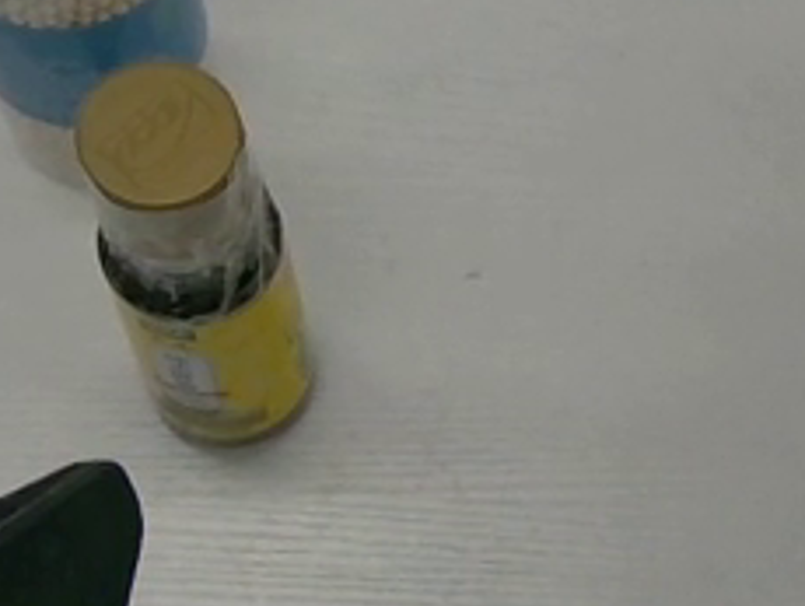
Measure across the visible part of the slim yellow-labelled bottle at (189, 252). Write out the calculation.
Actual size: about 3.5 cm
Opposite edges: (106, 274), (283, 229)
Size in pixels = sqrt((283 - 106)^2 + (274 - 229)^2) = 183 px
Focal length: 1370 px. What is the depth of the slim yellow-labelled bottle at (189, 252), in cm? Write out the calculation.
Depth = focal length * actual size / size in pixels = 1370 * 3.5 / 183 = 26.2 cm
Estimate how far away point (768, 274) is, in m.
0.407
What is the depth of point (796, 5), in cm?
43.7
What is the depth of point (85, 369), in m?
0.366
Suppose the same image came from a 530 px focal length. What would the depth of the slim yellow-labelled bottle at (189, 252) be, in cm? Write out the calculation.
Depth = focal length * actual size / size in pixels = 530 * 3.5 / 183 = 10.1 cm
